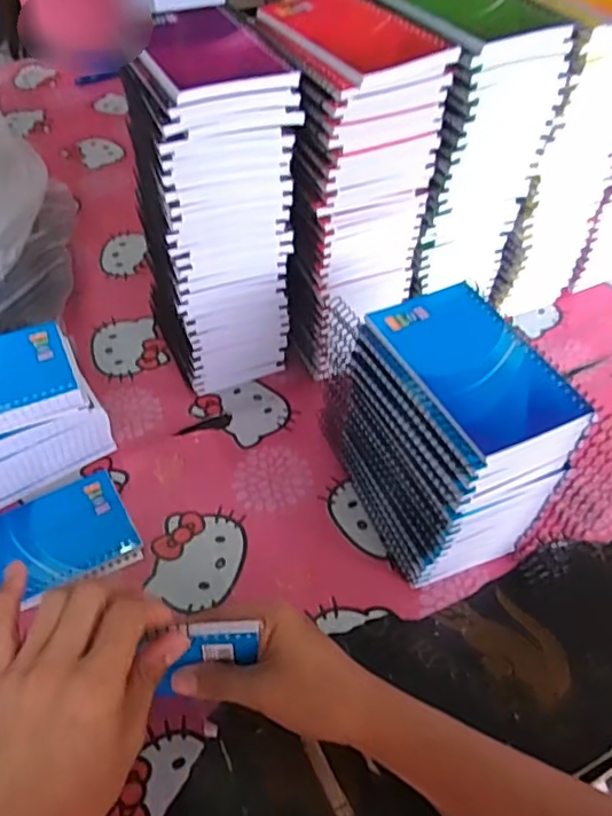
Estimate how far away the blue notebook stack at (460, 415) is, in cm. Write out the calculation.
Edge pixels: (462, 282), (460, 572)
Actual size ≈ 20.4 cm
Apparent size = sqrt((462 - 460)^2 + (572 - 282)^2) = 290 px
Focal length ≈ 640 px
Depth = focal length * actual size / apparent size = 640 * 20.4 / 290 = 45.0 cm
